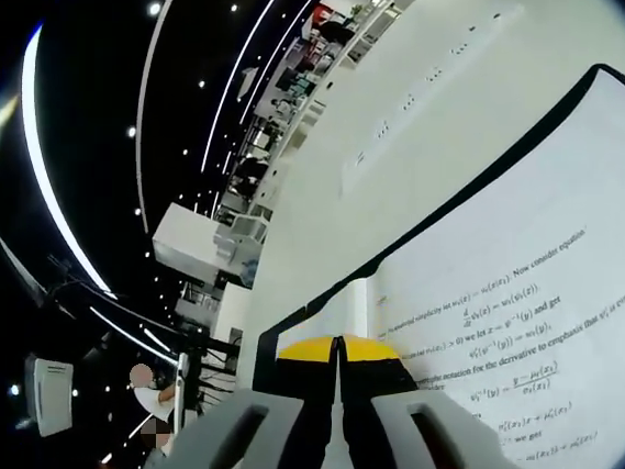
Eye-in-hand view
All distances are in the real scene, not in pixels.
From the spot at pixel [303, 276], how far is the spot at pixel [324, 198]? 0.112 m.
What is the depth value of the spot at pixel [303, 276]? 0.276 m.
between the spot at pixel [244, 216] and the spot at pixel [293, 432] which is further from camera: The spot at pixel [244, 216].
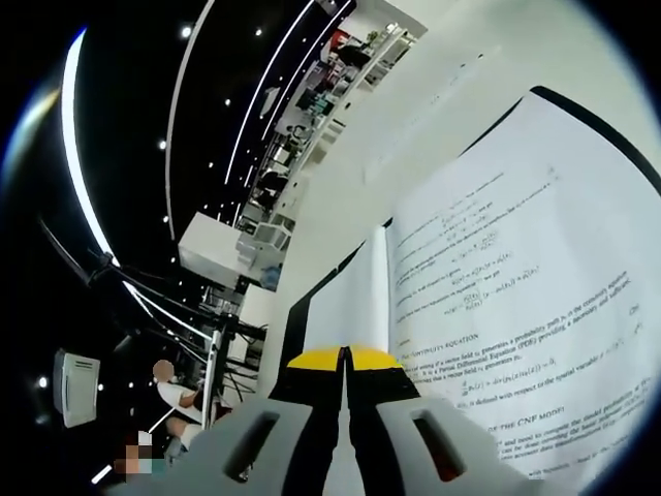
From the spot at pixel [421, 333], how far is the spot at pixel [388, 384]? 0.051 m.
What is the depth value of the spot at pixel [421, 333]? 0.112 m.
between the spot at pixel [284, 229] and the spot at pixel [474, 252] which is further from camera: The spot at pixel [284, 229].
